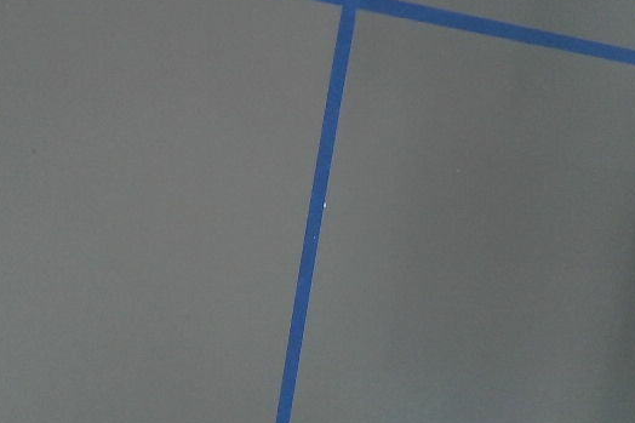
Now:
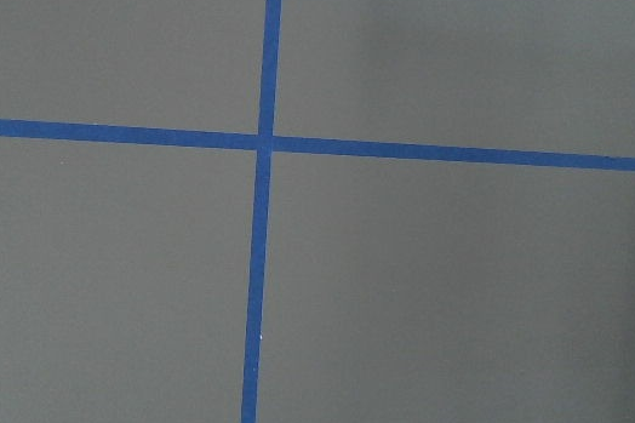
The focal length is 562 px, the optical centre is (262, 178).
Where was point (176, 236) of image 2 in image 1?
[251, 88]
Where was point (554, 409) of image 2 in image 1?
[585, 303]
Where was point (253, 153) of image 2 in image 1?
[339, 8]
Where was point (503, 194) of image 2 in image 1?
[571, 84]
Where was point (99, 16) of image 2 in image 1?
out of view
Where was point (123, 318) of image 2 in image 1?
[190, 167]
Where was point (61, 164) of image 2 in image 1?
out of view
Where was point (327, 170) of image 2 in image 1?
[408, 36]
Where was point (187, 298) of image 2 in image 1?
[256, 154]
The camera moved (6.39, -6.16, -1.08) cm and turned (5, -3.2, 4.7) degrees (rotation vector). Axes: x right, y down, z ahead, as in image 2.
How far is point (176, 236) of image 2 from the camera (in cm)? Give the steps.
Match in image 1: (251, 88)
Lens distortion: small
Corrected for the turn = (251, 88) rotated by (-5, 3.2, -4.7) degrees = (277, 138)
Shift in x = 277 - 176 = 101 px
Pixels from centre = 277 - 262 = 15 px
Depth = (focal length * move right - pixels from centre * move ahead) / shift = (562 * 6.39 - 15 * (-1.08)) / 101 = (3591.18 - (-16.2)) / 101 = 3607.38 / 101 = 35.7 cm
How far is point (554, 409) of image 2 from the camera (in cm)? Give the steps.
Match in image 1: (585, 303)
Lens distortion: small
Corrected for the turn = (585, 303) rotated by (-5, 3.2, -4.7) degrees = (648, 331)
Shift in x = 648 - 554 = 94 px
Pixels from centre = 648 - 262 = 386 px
Depth = (focal length * move right - pixels from centre * move ahead) / shift = (562 * 6.39 - 386 * (-1.08)) / 94 = (3591.18 - (-416.88)) / 94 = 4008.06 / 94 = 42.6 cm
